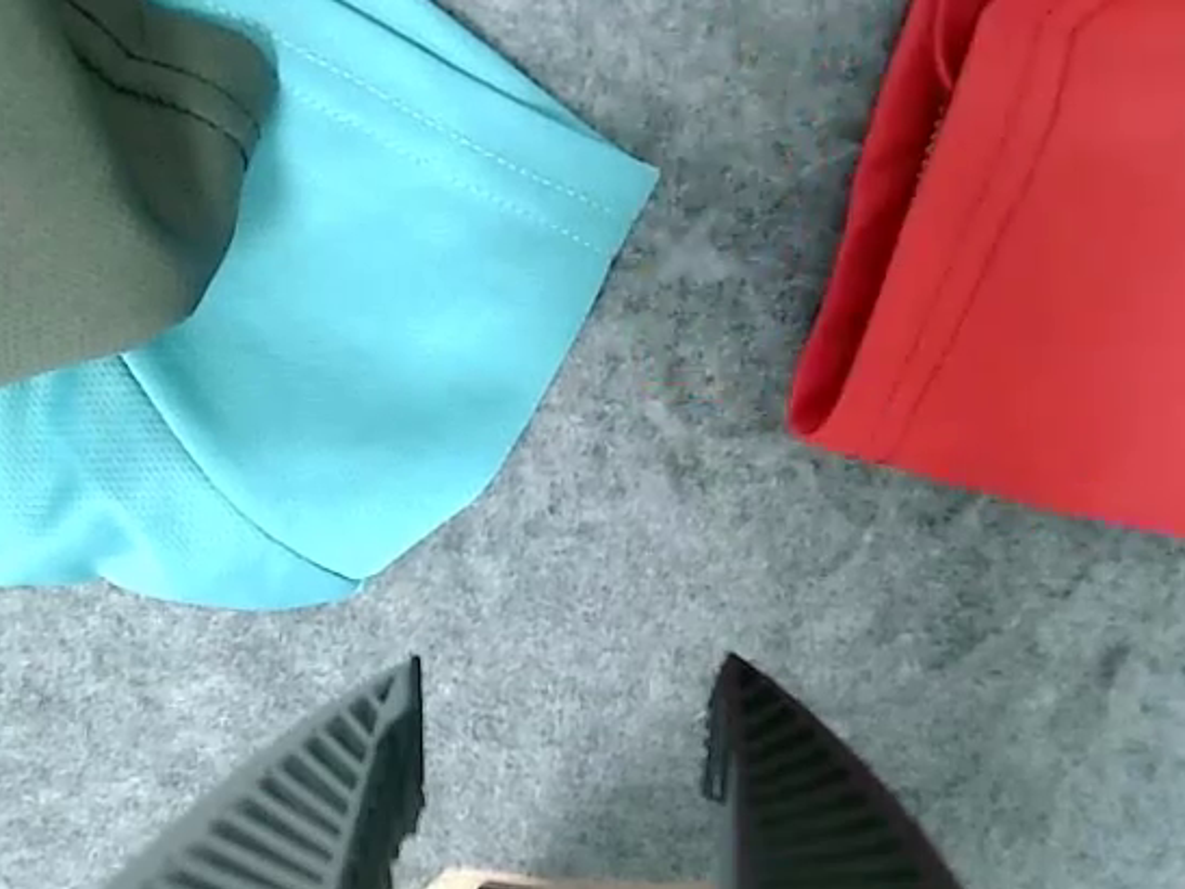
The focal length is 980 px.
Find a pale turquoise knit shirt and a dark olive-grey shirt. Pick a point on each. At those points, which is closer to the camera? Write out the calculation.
Pale turquoise knit shirt: at (343, 369), depth ~ 18.4 cm
Dark olive-grey shirt: at (20, 196), depth ~ 14.3 cm
Depths: 14.3 < 18.4
Answer: dark olive-grey shirt
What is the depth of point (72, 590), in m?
0.210
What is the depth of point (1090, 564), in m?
0.215
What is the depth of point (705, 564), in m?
0.211
